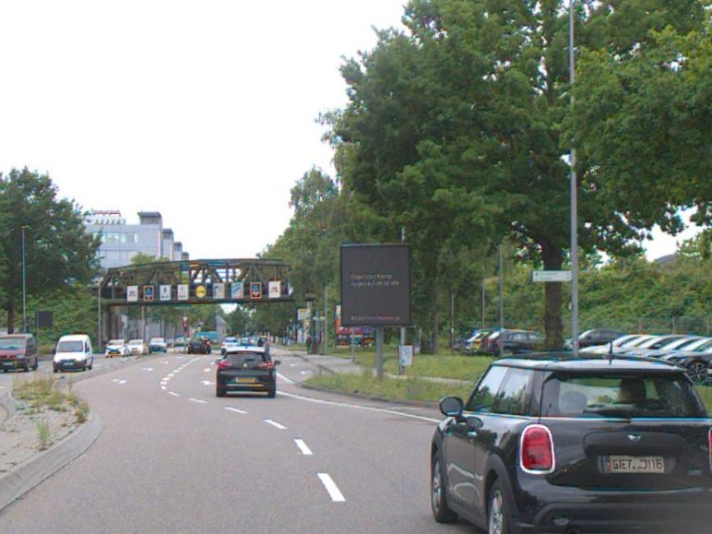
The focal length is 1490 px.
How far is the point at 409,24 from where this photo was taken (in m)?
44.1

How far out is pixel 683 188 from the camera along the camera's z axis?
101 feet

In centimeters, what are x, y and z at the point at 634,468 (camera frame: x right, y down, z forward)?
(168, 116, 902)

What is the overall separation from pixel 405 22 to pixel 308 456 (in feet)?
111

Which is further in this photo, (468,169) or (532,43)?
(468,169)

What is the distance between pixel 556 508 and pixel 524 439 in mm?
455

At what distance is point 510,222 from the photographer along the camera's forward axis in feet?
161

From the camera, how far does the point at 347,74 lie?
47848 millimetres

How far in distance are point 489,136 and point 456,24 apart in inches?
146

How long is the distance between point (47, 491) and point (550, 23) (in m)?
35.5

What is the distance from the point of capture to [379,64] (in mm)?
45038

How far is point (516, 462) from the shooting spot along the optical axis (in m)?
9.66

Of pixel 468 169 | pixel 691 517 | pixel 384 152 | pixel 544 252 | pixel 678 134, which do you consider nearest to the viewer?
pixel 691 517

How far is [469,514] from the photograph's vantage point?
463 inches

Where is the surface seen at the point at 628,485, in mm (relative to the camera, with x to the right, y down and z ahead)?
(1703, 1301, 9314)

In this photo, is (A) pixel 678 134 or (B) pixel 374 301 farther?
(B) pixel 374 301

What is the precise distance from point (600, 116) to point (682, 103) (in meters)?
1.60

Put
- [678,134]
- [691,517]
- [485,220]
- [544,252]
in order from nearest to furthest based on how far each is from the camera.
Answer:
[691,517] < [678,134] < [485,220] < [544,252]

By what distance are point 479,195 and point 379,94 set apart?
7.06 m

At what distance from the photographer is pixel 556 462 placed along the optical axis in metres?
9.39

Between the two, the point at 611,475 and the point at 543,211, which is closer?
the point at 611,475

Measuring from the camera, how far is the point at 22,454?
16.8 m

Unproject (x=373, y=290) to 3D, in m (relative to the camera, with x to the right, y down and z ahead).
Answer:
(0.60, 0.81, 51.46)
